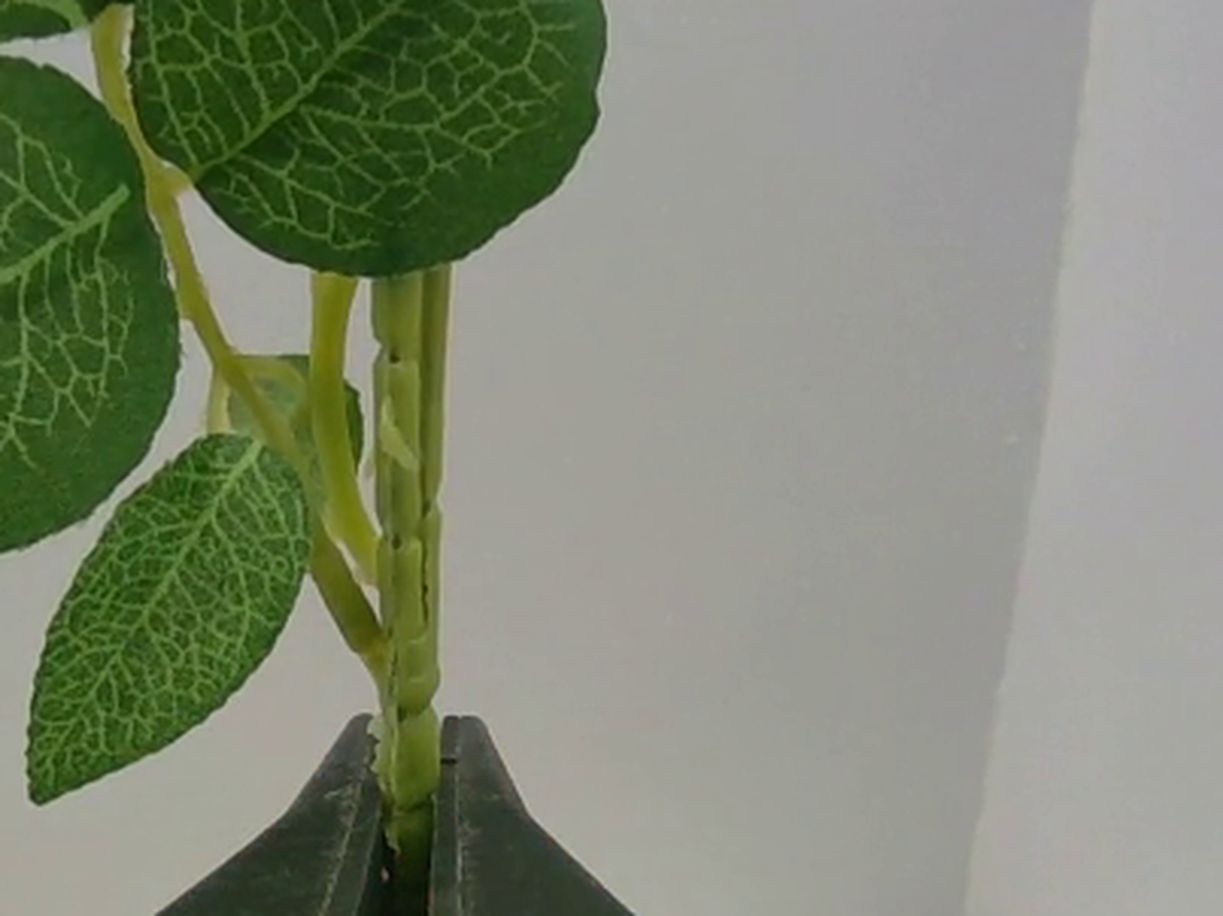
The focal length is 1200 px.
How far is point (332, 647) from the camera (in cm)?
47.9
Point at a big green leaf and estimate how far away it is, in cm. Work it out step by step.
Pixel: (374, 77)
Endpoints: (132, 66), (599, 66)
Size in pixels = 599 - 132 = 467 px
True size: about 3.4 cm
Depth = focal length * true size / size in pixels = 1200 * 3.4 / 467 = 8.7 cm
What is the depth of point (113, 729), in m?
0.107
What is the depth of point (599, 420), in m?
0.467
